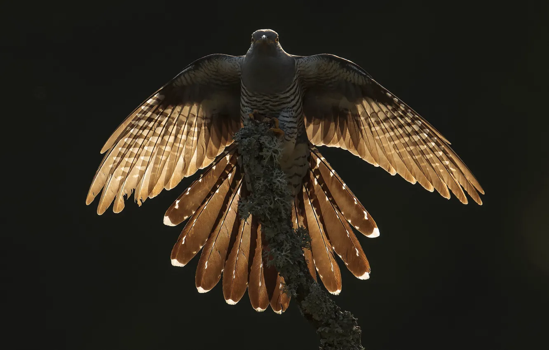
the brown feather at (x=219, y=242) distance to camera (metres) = 0.90
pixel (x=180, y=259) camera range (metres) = 0.89
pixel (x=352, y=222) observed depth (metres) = 0.91
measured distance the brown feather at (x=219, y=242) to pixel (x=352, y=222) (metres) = 0.15
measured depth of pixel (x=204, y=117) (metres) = 0.94
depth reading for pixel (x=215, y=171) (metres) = 0.92
